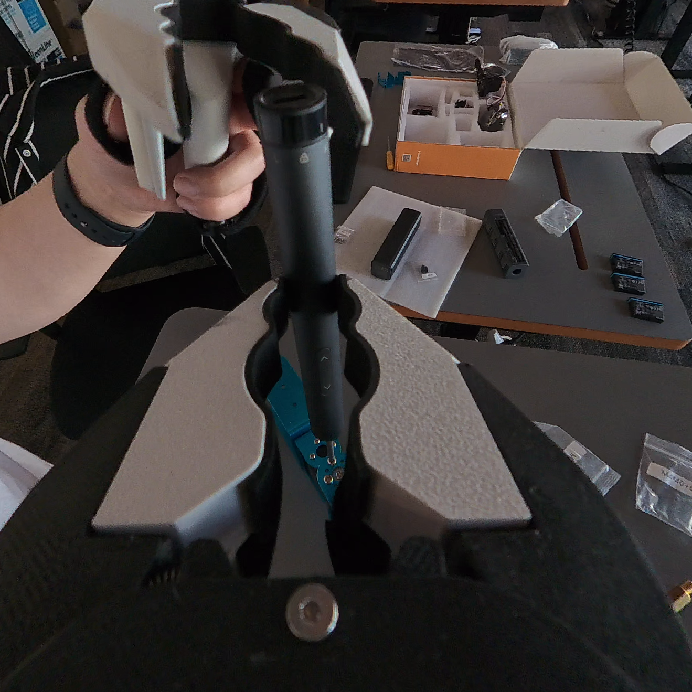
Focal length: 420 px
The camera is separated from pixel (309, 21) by 14.5 cm.
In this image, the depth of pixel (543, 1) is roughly 157.4 cm.
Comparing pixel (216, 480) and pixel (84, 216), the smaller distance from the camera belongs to pixel (216, 480).
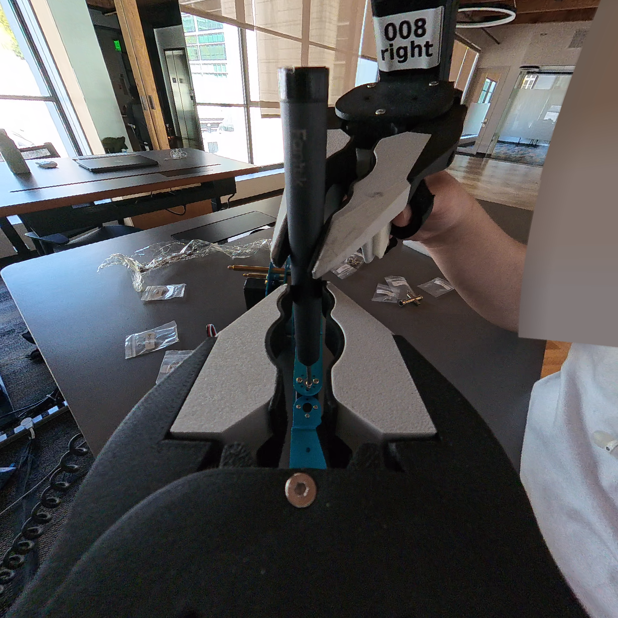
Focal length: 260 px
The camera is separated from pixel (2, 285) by 207.8 cm.
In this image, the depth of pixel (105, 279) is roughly 43.6 cm.
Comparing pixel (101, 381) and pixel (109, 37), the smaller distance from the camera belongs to pixel (101, 381).
